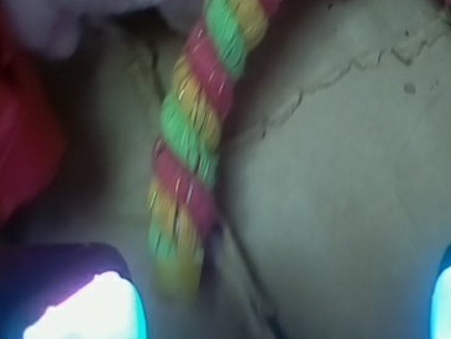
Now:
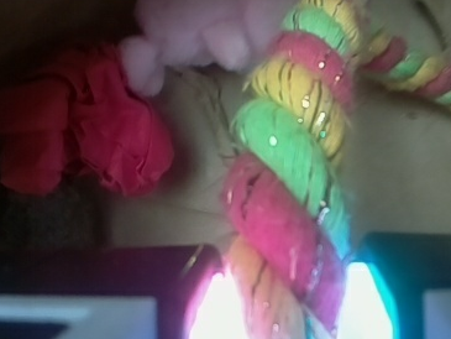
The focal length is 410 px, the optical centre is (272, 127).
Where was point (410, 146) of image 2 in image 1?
[409, 128]
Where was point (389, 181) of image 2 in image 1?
[382, 175]
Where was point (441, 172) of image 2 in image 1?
out of view
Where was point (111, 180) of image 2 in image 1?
moved
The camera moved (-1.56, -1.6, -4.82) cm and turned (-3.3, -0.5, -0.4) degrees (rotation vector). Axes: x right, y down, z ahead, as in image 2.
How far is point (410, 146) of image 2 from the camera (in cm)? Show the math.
Match in image 1: (409, 128)
Lens distortion: small
With the camera's turn undone = (409, 128) rotated by (3.3, 0.5, 0.4) degrees = (413, 105)
Disparity in y = 105 − 146 = -41 px
Pixels from centre = 105 − 127 = -22 px
Depth = (focal length × move down − pixels from centre × move ahead) / disparity = (410 × (-1.6) − (-22) × (-4.82)) / (-41) = (-656 − 106.04) / (-41) = -762.04 / (-41) = 18.6 cm
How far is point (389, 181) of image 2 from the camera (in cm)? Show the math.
Match in image 1: (382, 175)
Lens distortion: small
With the camera's turn undone = (382, 175) rotated by (3.3, 0.5, 0.4) degrees = (385, 152)
Disparity in y = 152 − 181 = -29 px
Pixels from centre = 152 − 127 = 25 px
Depth = (focal length × move down − pixels from centre × move ahead) / disparity = (410 × (-1.6) − 25 × (-4.82)) / (-29) = (-656 − (-120.5)) / (-29) = -535.5 / (-29) = 18.5 cm
